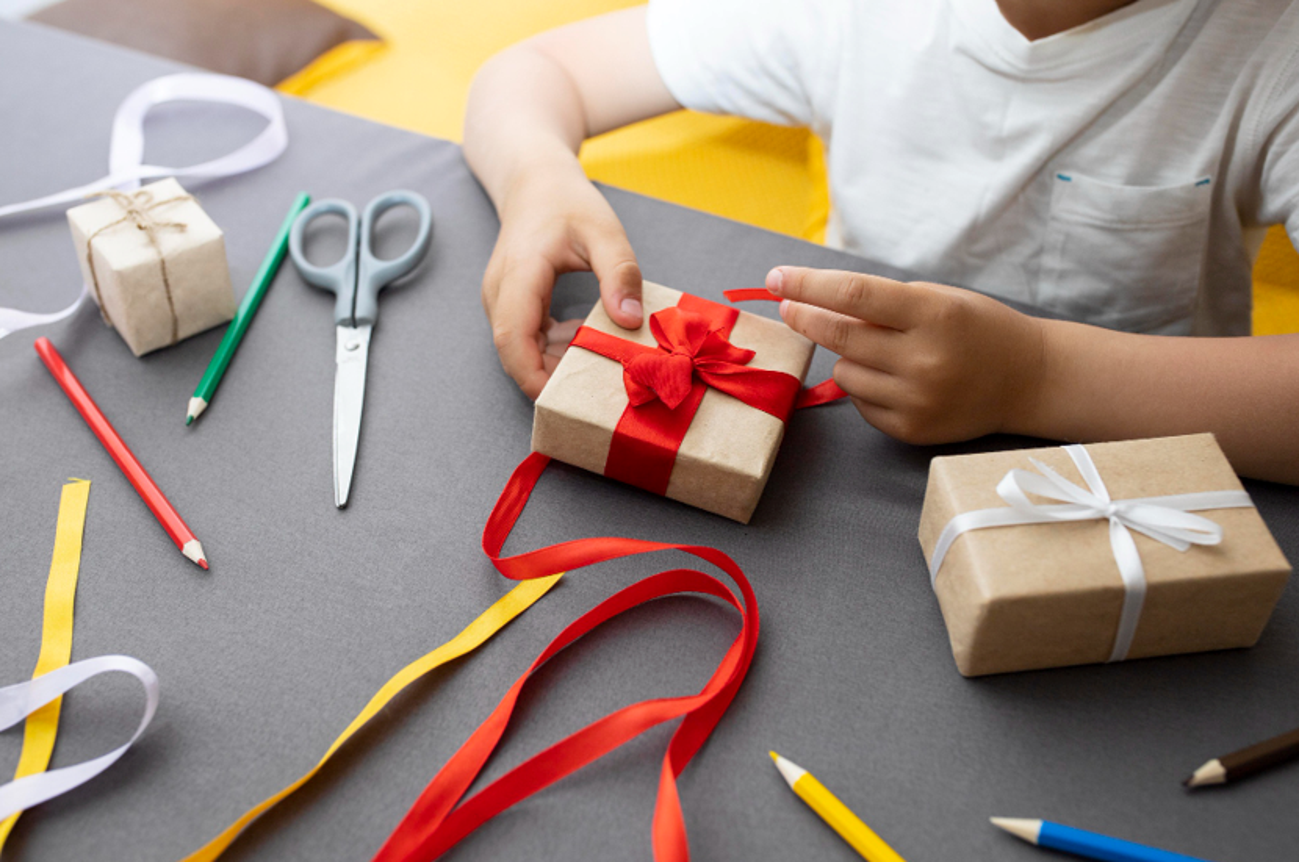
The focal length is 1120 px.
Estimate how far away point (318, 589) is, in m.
0.353
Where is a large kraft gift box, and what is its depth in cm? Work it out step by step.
Position in the image: (711, 432)
Endpoints: (536, 413), (792, 404)
Apparent size = sqrt((792 - 536)^2 + (413 - 404)^2) = 256 px
Real size ≈ 8.4 cm
Depth = focal length * real size / apparent size = 1120 * 8.4 / 256 = 36.8 cm
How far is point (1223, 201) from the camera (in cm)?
47.4
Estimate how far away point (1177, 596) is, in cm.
32.8
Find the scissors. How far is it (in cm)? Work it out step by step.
Position in the image: (357, 307)
Endpoints: (338, 507), (376, 197)
Apparent size = sqrt((376 - 338)^2 + (507 - 197)^2) = 312 px
Real size ≈ 12.2 cm
Depth = focal length * real size / apparent size = 1120 * 12.2 / 312 = 43.8 cm
